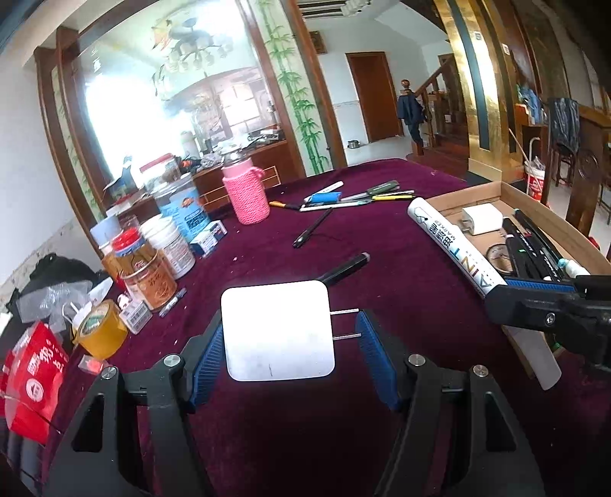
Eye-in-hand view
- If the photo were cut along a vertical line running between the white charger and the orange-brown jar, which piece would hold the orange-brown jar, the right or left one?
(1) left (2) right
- 1
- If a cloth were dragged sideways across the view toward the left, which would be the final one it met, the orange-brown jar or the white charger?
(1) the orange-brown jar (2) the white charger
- 1
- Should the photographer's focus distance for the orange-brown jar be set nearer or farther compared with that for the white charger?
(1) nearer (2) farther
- 2
